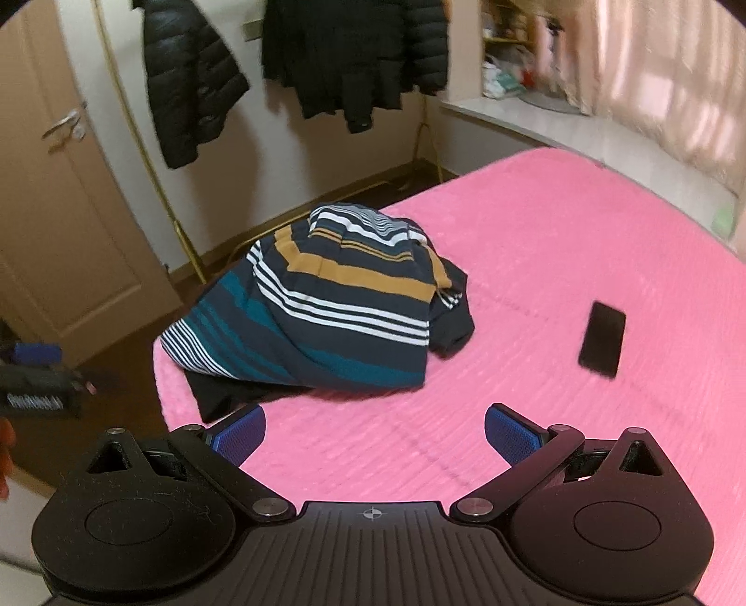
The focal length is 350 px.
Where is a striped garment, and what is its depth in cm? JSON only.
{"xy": [343, 299], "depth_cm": 48.1}
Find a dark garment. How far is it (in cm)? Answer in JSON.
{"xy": [350, 55], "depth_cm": 80.8}
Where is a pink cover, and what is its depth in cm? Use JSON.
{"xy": [548, 232], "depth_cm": 72.3}
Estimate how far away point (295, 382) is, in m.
0.49
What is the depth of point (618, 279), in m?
0.61
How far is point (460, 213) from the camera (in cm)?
78.5
